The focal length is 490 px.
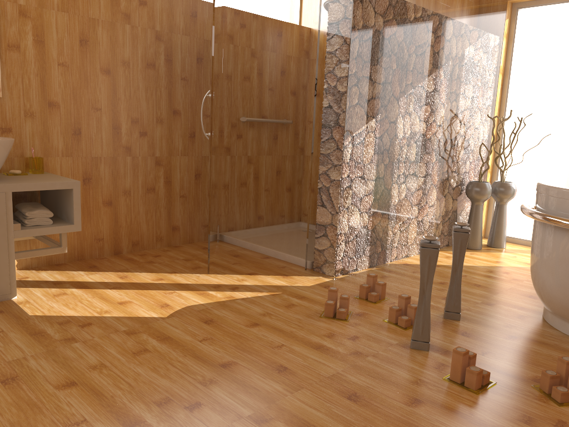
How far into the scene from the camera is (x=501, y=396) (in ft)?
5.68

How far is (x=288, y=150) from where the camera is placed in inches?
169

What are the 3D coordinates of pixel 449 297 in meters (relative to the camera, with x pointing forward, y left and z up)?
(2.42, -0.81, -0.41)

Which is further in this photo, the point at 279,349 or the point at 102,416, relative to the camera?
the point at 279,349

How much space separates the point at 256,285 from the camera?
281 centimetres

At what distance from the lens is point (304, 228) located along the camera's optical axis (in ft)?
14.5

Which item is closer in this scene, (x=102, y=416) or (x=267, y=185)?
(x=102, y=416)

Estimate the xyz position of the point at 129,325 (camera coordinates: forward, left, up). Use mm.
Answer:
(2184, 686, -496)

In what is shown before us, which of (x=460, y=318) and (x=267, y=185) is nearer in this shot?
(x=460, y=318)

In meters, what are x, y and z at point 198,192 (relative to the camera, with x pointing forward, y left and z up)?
(3.70, 0.65, 0.16)

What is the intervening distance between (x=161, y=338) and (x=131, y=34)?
2.04 m

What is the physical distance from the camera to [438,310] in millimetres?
2551

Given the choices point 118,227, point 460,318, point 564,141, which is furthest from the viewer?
point 564,141

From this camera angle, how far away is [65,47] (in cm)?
288

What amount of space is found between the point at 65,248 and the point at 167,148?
44.2 inches

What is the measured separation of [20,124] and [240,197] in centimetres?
170

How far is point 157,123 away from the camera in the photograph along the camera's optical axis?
3.38 meters

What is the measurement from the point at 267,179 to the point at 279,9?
56.7 inches

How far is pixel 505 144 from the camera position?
14.1 ft

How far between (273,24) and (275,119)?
2.47 ft

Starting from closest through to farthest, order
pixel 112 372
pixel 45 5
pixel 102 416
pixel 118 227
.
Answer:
1. pixel 102 416
2. pixel 112 372
3. pixel 45 5
4. pixel 118 227

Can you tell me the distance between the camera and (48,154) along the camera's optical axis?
2913 millimetres

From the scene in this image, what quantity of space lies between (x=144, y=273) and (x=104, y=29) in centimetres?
151
